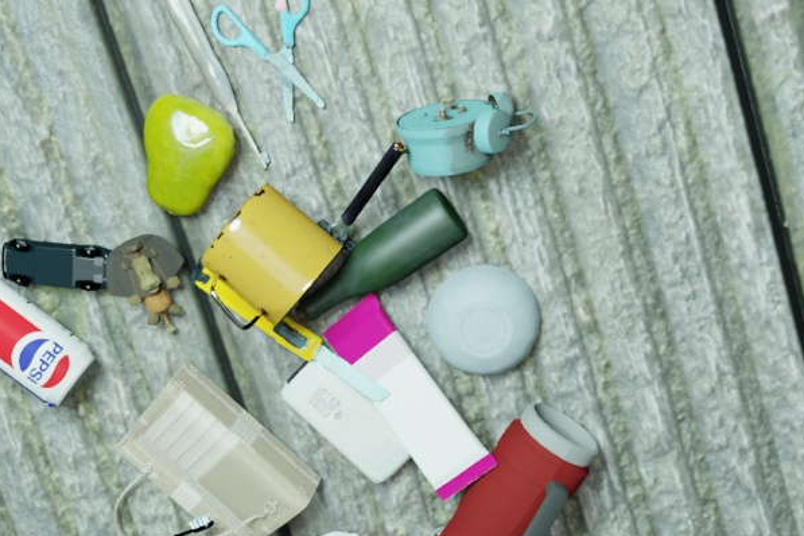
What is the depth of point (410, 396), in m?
1.149
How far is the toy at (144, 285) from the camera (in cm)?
117.2
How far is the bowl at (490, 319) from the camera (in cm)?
114.3
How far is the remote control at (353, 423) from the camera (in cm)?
119.2
